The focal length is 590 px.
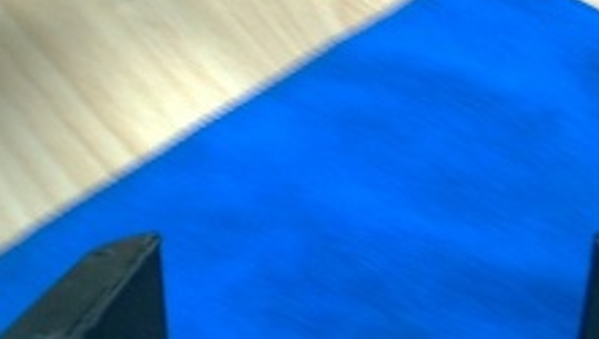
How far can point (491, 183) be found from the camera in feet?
0.592

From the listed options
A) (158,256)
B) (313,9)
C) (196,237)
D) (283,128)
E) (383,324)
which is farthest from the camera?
(313,9)

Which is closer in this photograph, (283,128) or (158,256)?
(158,256)

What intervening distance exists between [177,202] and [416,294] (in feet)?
0.266

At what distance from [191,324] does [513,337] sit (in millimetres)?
87

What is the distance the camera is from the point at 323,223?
0.178 meters

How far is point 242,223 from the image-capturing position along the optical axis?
7.17 inches

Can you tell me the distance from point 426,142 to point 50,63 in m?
0.148

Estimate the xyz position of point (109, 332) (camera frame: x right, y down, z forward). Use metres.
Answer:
(-0.024, 0.021, 0.074)

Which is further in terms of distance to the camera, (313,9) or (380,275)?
(313,9)

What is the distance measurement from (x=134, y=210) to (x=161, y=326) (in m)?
0.099

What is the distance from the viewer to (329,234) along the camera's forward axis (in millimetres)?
176

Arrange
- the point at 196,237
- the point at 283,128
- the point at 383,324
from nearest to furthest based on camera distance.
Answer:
the point at 383,324 → the point at 196,237 → the point at 283,128

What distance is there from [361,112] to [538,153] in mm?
59

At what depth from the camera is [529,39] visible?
217 millimetres

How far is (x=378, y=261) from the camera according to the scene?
0.546 ft

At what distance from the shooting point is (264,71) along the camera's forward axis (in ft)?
0.732

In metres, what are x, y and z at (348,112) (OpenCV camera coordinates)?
(0.017, -0.019, 0.205)

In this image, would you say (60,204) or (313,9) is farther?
(313,9)

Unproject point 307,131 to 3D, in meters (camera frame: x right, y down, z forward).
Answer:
(0.003, -0.012, 0.202)

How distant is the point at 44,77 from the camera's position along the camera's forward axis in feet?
0.762

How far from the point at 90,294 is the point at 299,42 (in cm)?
17.0

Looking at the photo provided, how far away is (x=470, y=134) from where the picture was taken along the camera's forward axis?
194 mm
